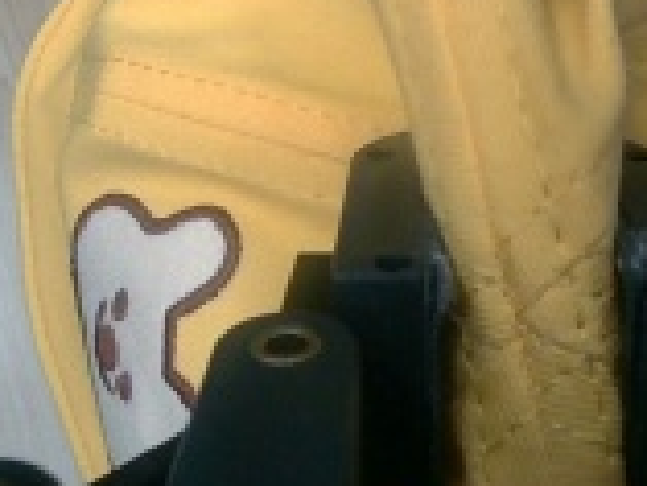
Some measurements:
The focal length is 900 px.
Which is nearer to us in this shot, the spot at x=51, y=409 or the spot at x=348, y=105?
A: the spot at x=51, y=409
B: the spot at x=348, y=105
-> B
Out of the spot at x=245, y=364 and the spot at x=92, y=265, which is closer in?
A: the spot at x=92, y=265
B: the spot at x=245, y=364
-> B
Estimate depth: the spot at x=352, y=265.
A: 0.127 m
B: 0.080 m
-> B
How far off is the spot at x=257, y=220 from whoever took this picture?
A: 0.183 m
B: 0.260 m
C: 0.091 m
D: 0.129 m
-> D
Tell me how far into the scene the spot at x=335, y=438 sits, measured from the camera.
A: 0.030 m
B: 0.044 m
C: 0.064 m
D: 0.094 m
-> C
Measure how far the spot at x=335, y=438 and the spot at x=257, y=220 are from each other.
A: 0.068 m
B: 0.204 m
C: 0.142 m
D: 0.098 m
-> A
